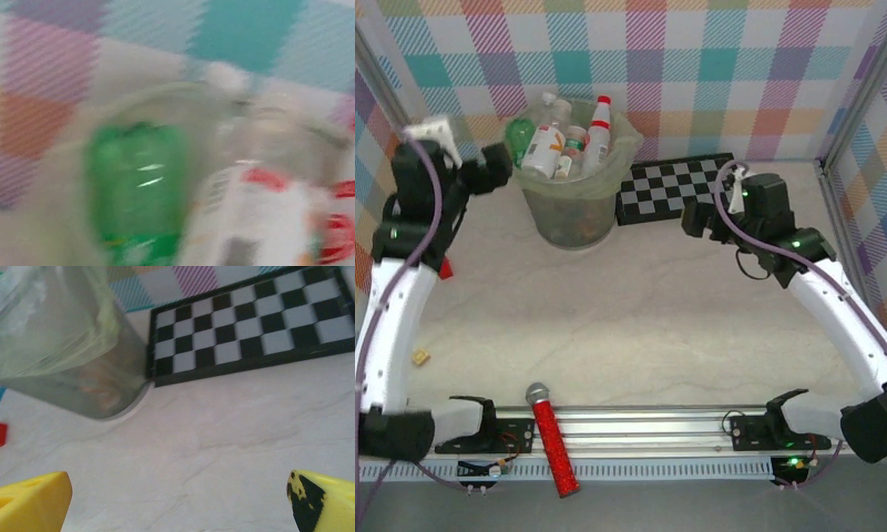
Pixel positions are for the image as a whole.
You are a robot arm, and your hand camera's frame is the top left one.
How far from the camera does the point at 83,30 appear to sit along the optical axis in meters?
0.473

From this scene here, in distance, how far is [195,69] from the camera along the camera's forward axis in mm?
509

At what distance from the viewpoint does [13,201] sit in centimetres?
60.6

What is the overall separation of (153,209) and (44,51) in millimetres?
264

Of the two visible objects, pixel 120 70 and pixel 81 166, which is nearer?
pixel 81 166

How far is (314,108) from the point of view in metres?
0.550

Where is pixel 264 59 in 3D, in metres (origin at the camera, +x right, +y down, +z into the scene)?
(0.084, -0.072, 0.508)

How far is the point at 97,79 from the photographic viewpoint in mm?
508

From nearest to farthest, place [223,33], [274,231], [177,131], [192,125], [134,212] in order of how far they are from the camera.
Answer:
[274,231]
[134,212]
[177,131]
[192,125]
[223,33]

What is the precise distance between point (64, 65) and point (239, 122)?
0.717ft

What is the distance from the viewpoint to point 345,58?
20.24 inches

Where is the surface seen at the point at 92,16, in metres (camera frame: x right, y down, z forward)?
(-0.081, -0.108, 0.465)

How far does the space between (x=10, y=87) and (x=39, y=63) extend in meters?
0.044

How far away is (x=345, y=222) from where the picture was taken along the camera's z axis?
1.116ft

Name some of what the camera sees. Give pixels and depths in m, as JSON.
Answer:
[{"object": "green bottle", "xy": [134, 191], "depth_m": 0.283}]

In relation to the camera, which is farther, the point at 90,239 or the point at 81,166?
the point at 81,166

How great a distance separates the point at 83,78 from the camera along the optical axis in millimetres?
506

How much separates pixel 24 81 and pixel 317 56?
0.971 feet
